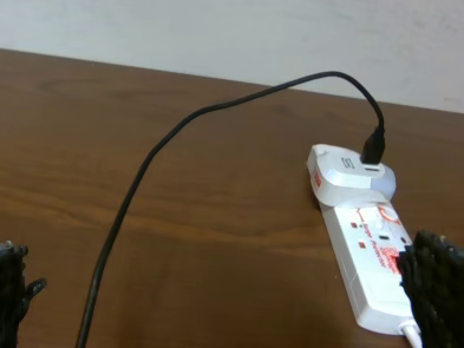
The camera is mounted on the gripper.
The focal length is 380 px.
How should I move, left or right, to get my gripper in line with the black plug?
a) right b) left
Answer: a
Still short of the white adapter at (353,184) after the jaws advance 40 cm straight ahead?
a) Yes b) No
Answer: b
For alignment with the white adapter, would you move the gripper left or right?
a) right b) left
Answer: a
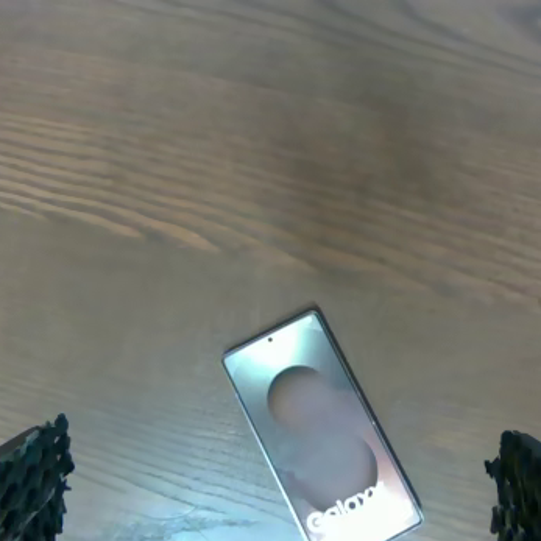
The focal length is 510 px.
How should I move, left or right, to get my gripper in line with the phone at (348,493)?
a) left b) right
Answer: b
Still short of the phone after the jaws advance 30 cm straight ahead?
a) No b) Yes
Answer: a
